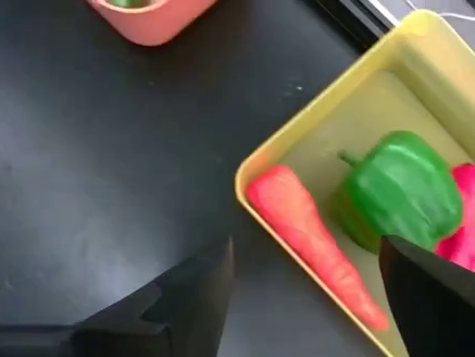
To push the carrot toward the green pepper @ [403, 196], which side of the carrot does my hand go on, right or left, from the camera's view?
Options: right | left
Answer:
left
A lid slides in horizontally and hides the green pepper @ [403, 196] only after hiding the carrot. From which side of the image does it enter: left or right?
Options: left | right
Answer:
left
A puck slides from the pink-red chilli horizontally toward the right border of the image. Will it go over the image's central vertical line?
Options: no | yes
Answer:
no
